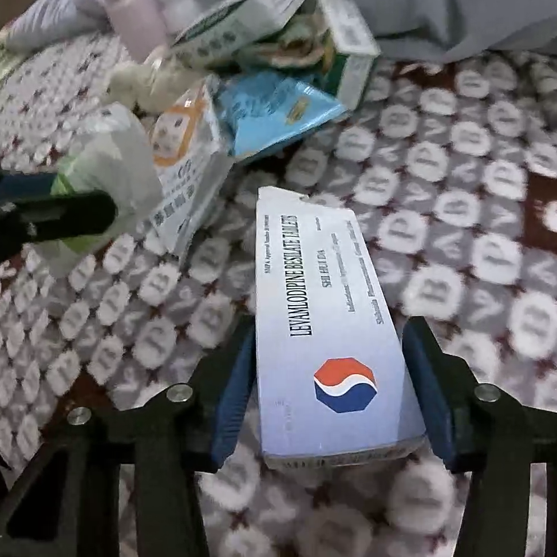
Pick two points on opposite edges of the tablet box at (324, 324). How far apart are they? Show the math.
Real size: about 4.2 cm
Edge pixels: (255, 328), (393, 322)
Size in the image = sqrt((393 - 255)^2 + (328 - 322)^2) = 138 px
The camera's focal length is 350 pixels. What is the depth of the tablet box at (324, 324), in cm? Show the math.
Distance from the camera = focal length * real size / size in the image = 350 * 4.2 / 138 = 10.7 cm
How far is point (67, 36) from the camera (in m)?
0.670
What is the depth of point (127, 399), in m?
0.142
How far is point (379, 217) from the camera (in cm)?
18.4
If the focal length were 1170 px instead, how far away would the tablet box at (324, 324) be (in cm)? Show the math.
Distance from the camera = focal length * real size / size in the image = 1170 * 4.2 / 138 = 35.6 cm
